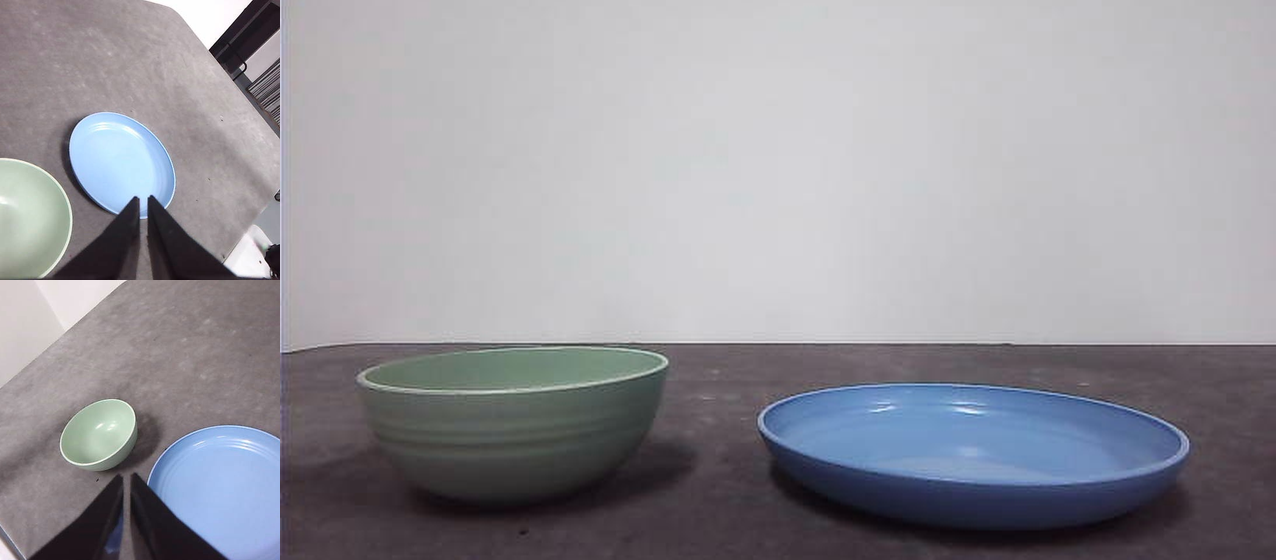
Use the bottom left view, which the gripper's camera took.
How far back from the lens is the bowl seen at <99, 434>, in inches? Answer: About 20.8 in
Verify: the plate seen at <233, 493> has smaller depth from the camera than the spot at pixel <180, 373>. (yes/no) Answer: Yes
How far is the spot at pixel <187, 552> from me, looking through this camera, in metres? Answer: About 0.070 m
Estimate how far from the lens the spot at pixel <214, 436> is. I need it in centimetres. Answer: About 43.3 cm
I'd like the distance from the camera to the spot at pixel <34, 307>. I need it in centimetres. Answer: About 128.1 cm
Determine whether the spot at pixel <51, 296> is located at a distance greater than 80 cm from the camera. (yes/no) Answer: Yes
